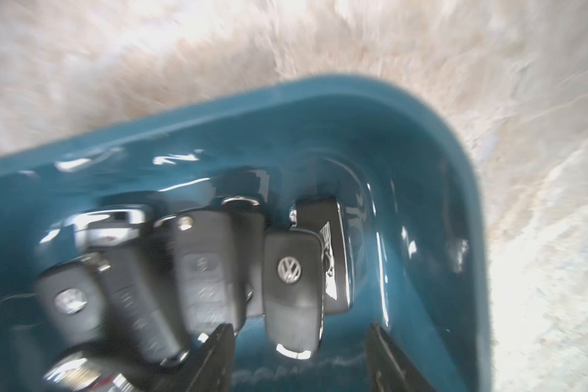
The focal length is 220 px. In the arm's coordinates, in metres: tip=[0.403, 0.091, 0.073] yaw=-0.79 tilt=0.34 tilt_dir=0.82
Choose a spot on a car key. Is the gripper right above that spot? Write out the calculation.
Car key: pixel (292, 288)
Spot straight below the gripper: (300, 301)
Offset right in the image ~ -0.004 m
Offset up in the image ~ 0.006 m
Image right, in the arm's axes = (cos(yaw), sin(yaw)) = (cos(-0.79), sin(-0.79)) = (0.704, -0.710)
Image up, in the arm's axes = (-sin(yaw), cos(yaw)) = (0.710, 0.704)
Move = offset right * image right + offset up * image up = -0.004 * (0.704, -0.710) + 0.006 * (0.710, 0.704) = (0.001, 0.007) m
Target = tip + move = (0.403, 0.091) + (0.001, 0.007) = (0.404, 0.098) m
Distance to move = sqrt(0.001**2 + 0.007**2) = 0.007 m
Lined up (within 0.02 m)? 0.007 < 0.02, so yes
